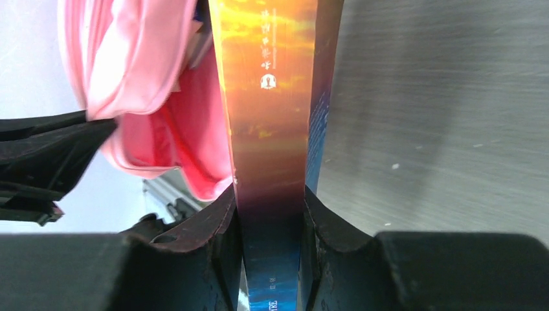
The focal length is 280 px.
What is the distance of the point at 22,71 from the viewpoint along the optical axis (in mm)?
545

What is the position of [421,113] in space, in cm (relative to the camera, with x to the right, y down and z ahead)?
(13.1, -3.8, 25.1)

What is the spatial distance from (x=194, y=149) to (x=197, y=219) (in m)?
0.32

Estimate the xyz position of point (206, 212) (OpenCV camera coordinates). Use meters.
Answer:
(-0.024, 0.019, 0.098)

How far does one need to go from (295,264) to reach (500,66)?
0.21 m

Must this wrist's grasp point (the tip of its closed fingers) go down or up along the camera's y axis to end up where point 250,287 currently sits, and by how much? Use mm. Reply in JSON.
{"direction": "down", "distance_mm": 44}

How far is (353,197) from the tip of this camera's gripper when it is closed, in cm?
19.0

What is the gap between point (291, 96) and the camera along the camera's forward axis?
0.08 meters

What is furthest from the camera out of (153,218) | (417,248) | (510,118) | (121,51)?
(153,218)

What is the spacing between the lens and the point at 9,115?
0.55 meters

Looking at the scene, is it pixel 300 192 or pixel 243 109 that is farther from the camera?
pixel 300 192

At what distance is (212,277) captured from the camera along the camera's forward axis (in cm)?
6.8

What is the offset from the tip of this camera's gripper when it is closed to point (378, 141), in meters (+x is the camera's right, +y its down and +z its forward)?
(0.107, -0.032, 0.134)

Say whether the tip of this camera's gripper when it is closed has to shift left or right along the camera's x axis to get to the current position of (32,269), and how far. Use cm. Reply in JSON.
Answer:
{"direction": "left", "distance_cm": 2.5}

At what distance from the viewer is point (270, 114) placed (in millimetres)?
81

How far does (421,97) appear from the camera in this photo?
24.9 cm

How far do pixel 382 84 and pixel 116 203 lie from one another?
74.2 cm

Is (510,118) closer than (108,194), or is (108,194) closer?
(510,118)

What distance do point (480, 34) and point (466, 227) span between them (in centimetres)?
15.7

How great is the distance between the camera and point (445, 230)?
25.1cm

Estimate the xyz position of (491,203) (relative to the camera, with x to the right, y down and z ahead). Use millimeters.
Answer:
(174, 38, 224)

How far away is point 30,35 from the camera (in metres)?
0.54

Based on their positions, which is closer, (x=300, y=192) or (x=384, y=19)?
(x=300, y=192)

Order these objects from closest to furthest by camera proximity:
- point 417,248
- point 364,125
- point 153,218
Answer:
1. point 417,248
2. point 364,125
3. point 153,218

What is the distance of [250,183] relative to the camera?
3.76 inches

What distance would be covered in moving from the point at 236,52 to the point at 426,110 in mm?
228

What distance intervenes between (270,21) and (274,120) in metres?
0.03
